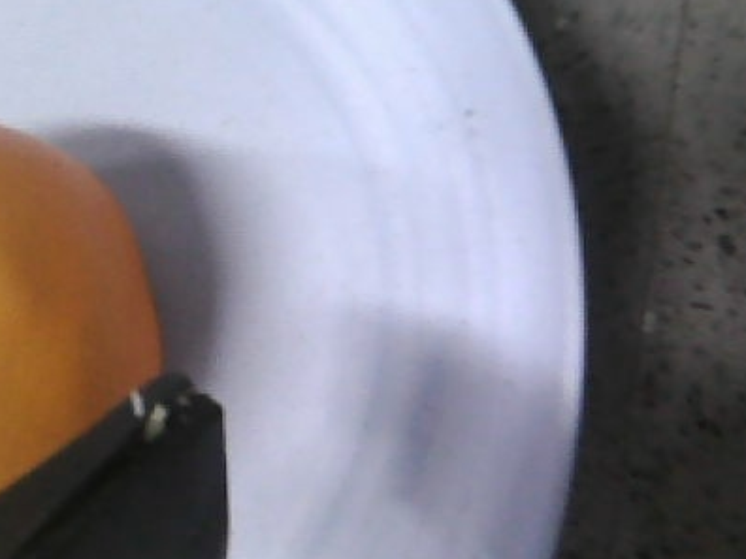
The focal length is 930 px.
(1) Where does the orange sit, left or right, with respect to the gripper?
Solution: left
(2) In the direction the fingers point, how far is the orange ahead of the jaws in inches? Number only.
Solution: 0.7
